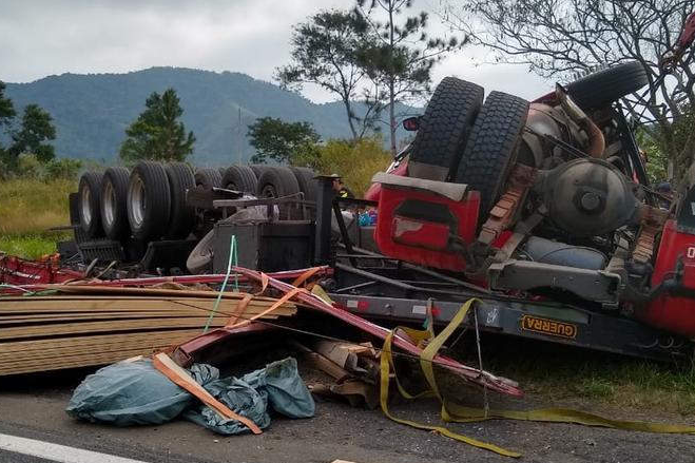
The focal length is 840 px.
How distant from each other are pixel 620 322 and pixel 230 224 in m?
2.96

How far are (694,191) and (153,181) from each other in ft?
15.9

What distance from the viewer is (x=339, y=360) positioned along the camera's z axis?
4669mm

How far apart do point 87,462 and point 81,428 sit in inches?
22.9

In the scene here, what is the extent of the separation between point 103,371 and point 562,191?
285 centimetres

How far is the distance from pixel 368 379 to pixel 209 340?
99cm

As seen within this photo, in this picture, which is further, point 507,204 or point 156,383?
point 507,204

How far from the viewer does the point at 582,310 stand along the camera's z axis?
4.76m

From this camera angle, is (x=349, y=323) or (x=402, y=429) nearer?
(x=402, y=429)

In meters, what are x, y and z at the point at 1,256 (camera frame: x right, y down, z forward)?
(-3.62, 0.27, 8.76)

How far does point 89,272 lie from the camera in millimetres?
7588

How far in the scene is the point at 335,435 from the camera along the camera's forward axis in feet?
13.1

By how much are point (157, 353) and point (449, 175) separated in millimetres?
2042

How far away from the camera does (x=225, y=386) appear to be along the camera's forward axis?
4387mm

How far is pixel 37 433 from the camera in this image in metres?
3.91

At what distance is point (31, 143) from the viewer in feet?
200

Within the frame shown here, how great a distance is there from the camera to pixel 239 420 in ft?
13.1

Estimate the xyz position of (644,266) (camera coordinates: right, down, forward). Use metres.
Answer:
(1.66, 0.19, 4.66)

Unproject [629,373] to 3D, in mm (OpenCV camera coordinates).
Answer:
(1670, 845, 4952)

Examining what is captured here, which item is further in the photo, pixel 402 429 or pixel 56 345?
pixel 56 345

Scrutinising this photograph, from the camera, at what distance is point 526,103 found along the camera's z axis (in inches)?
205
